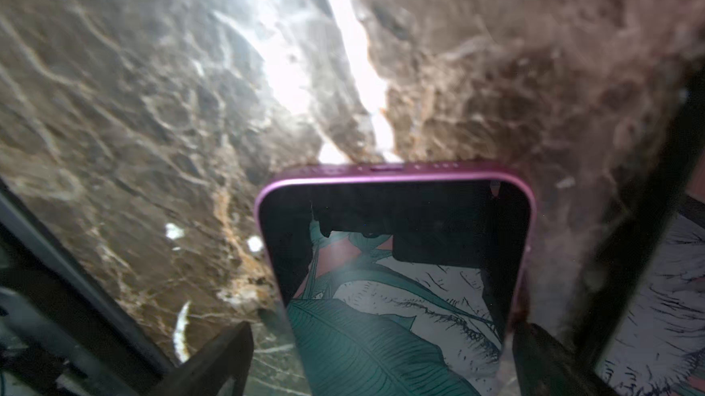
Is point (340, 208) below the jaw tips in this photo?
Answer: no
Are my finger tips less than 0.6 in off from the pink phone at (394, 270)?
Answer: no
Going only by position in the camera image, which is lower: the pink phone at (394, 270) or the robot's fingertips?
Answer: the robot's fingertips
